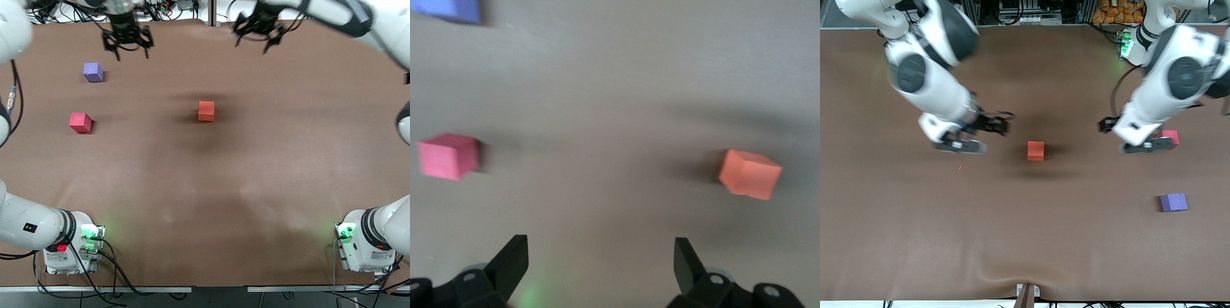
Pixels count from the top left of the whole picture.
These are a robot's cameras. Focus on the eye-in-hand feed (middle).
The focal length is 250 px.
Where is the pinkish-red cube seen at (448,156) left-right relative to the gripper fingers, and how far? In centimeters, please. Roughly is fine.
left by 27 cm

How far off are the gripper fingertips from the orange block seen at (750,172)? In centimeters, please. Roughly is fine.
roughly 32 cm

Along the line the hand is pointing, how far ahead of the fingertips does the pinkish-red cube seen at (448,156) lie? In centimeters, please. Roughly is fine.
roughly 25 cm

